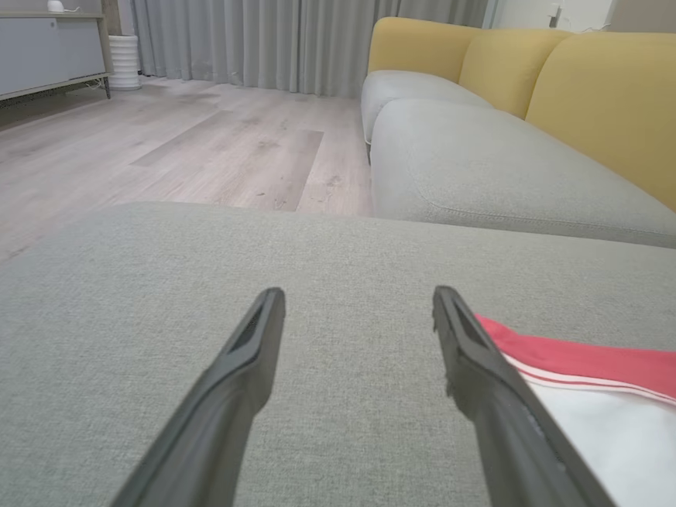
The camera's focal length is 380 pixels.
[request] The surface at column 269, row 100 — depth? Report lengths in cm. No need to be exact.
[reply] 310 cm
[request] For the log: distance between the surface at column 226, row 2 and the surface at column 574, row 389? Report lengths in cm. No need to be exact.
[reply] 391 cm
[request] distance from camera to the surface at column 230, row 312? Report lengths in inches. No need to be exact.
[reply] 11 in
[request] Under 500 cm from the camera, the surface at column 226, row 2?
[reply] yep
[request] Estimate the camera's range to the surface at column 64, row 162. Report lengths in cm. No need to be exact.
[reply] 155 cm
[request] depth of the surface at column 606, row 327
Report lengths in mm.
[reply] 295 mm
